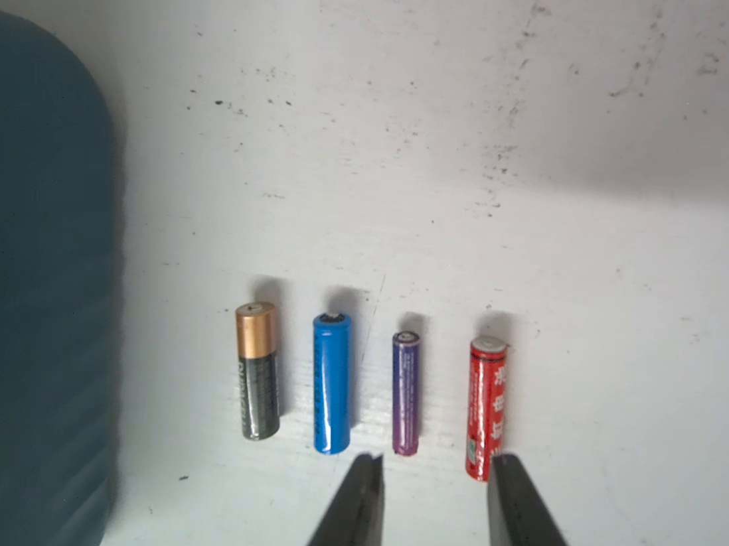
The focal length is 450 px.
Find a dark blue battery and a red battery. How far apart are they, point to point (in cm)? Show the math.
Dark blue battery: pixel (332, 325), depth ≈ 16.0 cm
Red battery: pixel (487, 372), depth ≈ 15.4 cm
Difference across the image ≈ 5.6 cm
Depth difference = 16.0 − 15.4 = 0.6 cm
Distance = √(difference across the image² + depth difference²) = √(5.6² + 0.6²) = 5.6 cm
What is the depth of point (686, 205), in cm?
14.9
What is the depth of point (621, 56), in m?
0.143
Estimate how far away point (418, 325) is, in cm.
16.7
